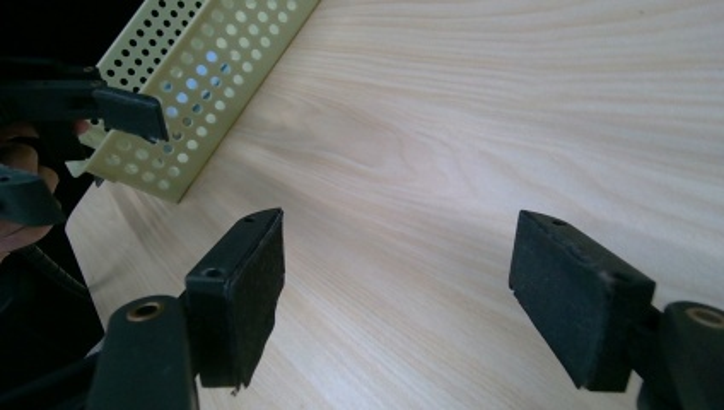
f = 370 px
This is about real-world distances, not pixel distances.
**Question:** Estimate the distance that separates the point at (x=221, y=149) and the point at (x=434, y=281). Reply in plain English.
**Answer:** Just about 26.2 centimetres.

**Question:** Of the point at (x=135, y=79) and the point at (x=221, y=149), which has the smaller depth? Reply in plain English.
**Answer:** The point at (x=221, y=149) is in front.

**Question:** Estimate how far from the lens the point at (x=555, y=166) is. Reply in plain English.
**Answer:** The point at (x=555, y=166) sits about 17.2 centimetres away.

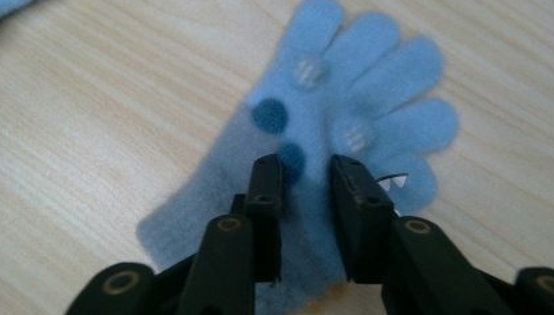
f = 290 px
**Question:** Estimate the distance that separates the point at (x=110, y=129) and the point at (x=20, y=142). Reply in plain English.
**Answer:** Just about 3.7 centimetres.

**Question:** Of the point at (x=380, y=178) and the point at (x=240, y=46), which has the smaller depth? Reply in plain English.
**Answer:** The point at (x=380, y=178) is in front.

**Question:** Estimate how far from the lens the point at (x=287, y=24) is. Reply in plain English.
**Answer:** The point at (x=287, y=24) sits about 11.6 centimetres away.

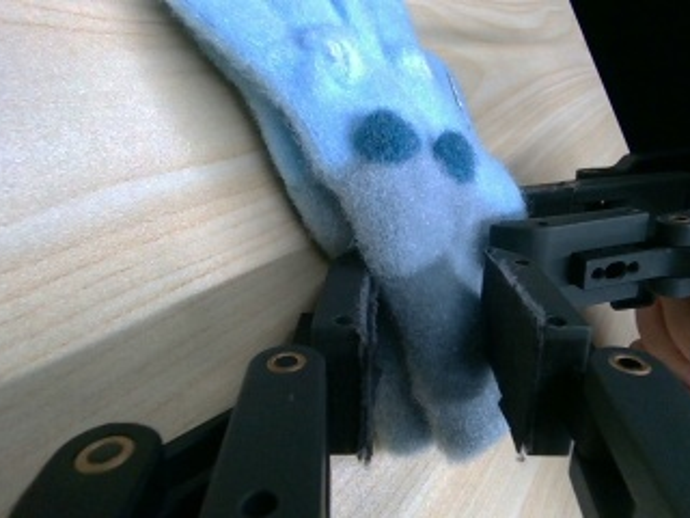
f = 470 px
**Question:** Estimate the distance that separates the point at (x=255, y=348) and the point at (x=583, y=240). Reply in plain English.
**Answer:** Just about 7.2 centimetres.

**Question:** Of the point at (x=574, y=247) and the point at (x=553, y=462), which has the smaller depth? Reply in plain English.
**Answer:** The point at (x=574, y=247) is in front.

**Question:** Estimate how far from the lens the point at (x=574, y=283) is. Reply in plain English.
**Answer:** The point at (x=574, y=283) sits about 10.0 centimetres away.

